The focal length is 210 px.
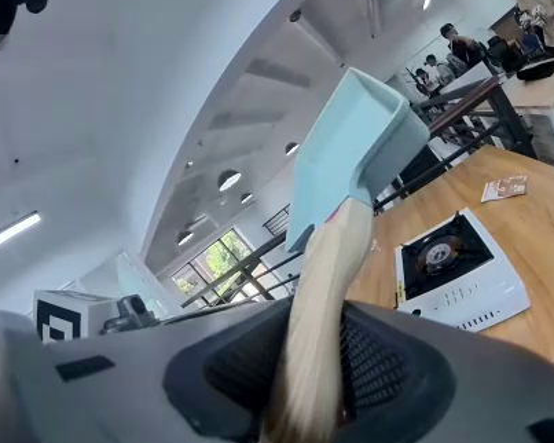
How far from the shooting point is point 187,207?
5550 mm

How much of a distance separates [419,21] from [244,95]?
495.9cm

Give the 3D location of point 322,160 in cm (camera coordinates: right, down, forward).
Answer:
(5.7, -7.9, 25.5)

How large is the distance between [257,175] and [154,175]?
4.14 meters

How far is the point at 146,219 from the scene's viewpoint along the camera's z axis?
265.2cm

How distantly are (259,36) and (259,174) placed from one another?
5049mm

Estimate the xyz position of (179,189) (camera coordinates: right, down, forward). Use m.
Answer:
(-2.510, -0.773, 5.180)

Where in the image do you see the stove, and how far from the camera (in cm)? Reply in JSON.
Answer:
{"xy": [461, 266], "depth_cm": 33.2}

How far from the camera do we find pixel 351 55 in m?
4.32

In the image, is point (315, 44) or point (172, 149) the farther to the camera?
point (315, 44)

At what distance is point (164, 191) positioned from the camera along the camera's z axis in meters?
2.22

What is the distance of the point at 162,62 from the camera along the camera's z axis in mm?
1447

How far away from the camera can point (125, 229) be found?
3.28m

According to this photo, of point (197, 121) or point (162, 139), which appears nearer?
point (197, 121)

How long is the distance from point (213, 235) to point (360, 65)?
6366 millimetres

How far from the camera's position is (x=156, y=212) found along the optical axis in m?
2.51

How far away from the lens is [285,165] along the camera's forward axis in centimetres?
569.1

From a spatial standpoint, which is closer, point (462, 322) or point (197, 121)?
point (462, 322)
